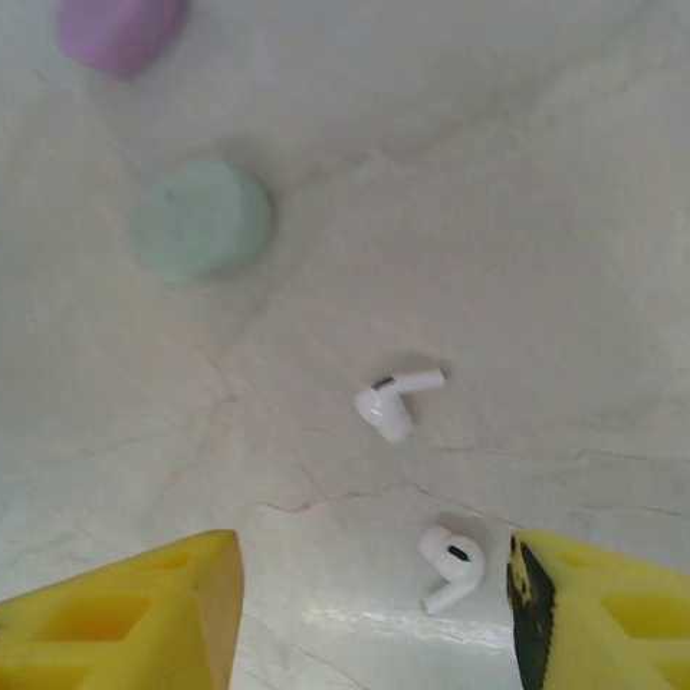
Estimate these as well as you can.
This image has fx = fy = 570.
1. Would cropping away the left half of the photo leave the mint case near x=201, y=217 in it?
No
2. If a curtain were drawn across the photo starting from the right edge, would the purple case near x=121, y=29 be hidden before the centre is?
No
